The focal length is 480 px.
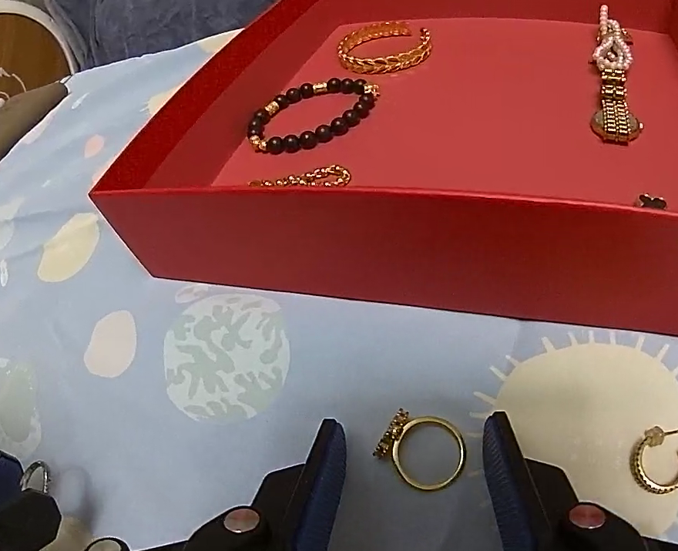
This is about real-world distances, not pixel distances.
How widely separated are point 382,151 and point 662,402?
151 millimetres

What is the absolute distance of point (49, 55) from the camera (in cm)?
92.0

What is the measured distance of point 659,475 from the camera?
0.313ft

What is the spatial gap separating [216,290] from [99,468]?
7.9 cm

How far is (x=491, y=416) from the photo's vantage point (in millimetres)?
112

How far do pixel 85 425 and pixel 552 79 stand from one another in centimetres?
26.4

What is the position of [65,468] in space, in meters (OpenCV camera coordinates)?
(-0.106, 0.069, 0.146)

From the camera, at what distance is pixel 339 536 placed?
0.366 feet

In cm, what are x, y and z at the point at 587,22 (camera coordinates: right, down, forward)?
(15.3, -16.9, 24.6)

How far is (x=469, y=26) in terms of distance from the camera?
0.881ft

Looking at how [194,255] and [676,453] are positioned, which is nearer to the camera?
[676,453]

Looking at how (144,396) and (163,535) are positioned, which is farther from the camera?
(144,396)

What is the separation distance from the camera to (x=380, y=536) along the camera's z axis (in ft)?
0.357

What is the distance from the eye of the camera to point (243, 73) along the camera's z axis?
23.2 cm

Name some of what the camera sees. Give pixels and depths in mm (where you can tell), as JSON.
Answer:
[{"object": "gold ring", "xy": [427, 451]}, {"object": "gold cuff", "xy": [384, 47]}, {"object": "red tray", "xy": [458, 261], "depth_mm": 123}, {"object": "dark bead bracelet", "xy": [313, 116]}, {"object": "gold hoop earring", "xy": [662, 461]}, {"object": "gold chain", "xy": [303, 180]}]

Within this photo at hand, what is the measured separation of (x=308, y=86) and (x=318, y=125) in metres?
0.036

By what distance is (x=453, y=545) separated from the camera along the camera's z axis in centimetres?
10.2

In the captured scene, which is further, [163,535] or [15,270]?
[15,270]
